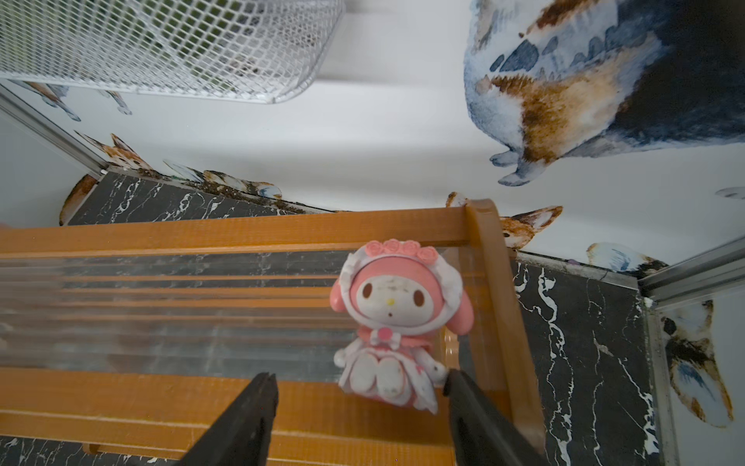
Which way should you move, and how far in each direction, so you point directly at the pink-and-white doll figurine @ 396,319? Right: 1.2 cm, up: 1.8 cm.
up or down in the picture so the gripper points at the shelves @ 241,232 Up.
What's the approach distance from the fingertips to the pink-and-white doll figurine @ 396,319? 1.2 cm.
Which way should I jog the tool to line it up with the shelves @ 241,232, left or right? Left.
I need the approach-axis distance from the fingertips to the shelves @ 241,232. 8.2 cm.
